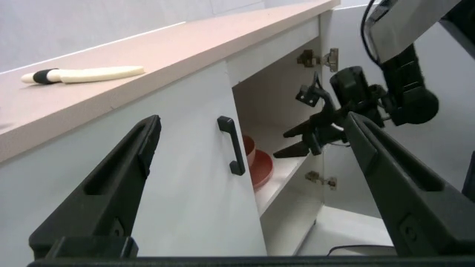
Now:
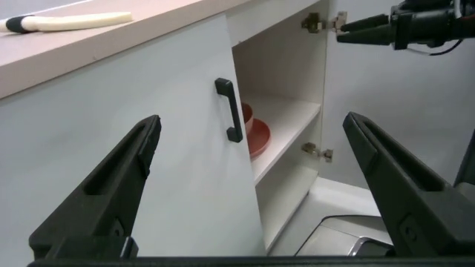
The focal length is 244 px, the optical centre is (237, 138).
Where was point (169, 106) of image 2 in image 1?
[176, 144]
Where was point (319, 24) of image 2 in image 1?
[313, 59]
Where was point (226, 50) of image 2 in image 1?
[227, 91]
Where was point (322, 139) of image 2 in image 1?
[325, 167]
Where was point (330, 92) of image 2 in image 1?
hidden
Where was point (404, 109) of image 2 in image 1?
[402, 135]
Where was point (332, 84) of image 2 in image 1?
hidden
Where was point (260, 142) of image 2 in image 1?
[263, 173]
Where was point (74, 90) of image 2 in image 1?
[93, 135]
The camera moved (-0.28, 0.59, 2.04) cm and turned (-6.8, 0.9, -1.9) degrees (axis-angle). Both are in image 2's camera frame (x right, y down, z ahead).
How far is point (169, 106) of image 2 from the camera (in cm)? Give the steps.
In image 1: (176, 144)
Lens distortion: small
Corrected for the turn = (176, 144) rotated by (6.8, -0.9, 1.9) degrees = (172, 113)
Parallax in y = 113 - 106 = 7 px, too small to triangulate
Estimated depth: about 26.0 cm
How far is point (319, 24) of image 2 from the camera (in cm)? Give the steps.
In image 1: (313, 59)
Lens distortion: small
Corrected for the turn = (313, 59) rotated by (6.8, -0.9, 1.9) degrees = (315, 29)
Parallax in y = 29 - 24 = 5 px, too small to triangulate
Estimated depth: about 59.5 cm
